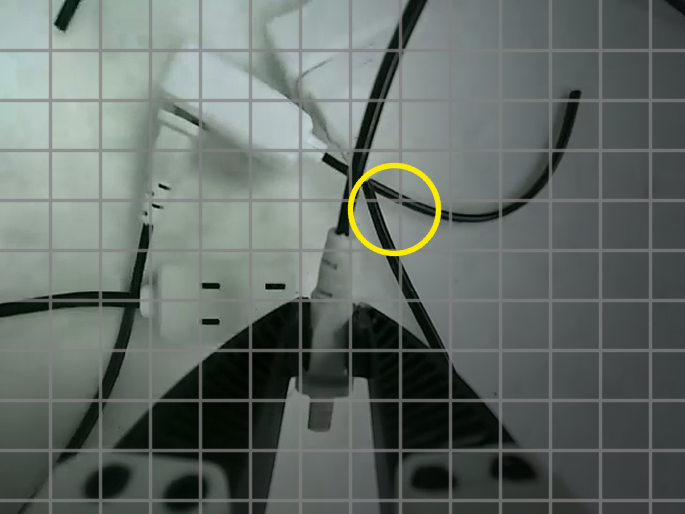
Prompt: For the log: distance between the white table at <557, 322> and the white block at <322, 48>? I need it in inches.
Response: 5.1

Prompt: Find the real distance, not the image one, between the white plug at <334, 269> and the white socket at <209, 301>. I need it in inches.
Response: 3.0

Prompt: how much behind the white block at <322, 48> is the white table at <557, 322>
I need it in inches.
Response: 1.1

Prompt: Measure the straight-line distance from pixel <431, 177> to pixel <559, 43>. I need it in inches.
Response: 2.9

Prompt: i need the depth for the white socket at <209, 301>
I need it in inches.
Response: 7.0

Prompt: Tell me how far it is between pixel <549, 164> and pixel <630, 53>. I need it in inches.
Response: 2.3

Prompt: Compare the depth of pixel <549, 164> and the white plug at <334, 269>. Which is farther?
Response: pixel <549, 164>

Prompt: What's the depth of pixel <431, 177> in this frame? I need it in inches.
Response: 7.3

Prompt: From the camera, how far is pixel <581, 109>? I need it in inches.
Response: 7.5

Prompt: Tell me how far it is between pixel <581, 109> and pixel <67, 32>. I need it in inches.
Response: 7.9

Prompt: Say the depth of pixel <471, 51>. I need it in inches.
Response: 7.5

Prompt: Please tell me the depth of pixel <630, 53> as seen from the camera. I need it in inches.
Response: 7.6

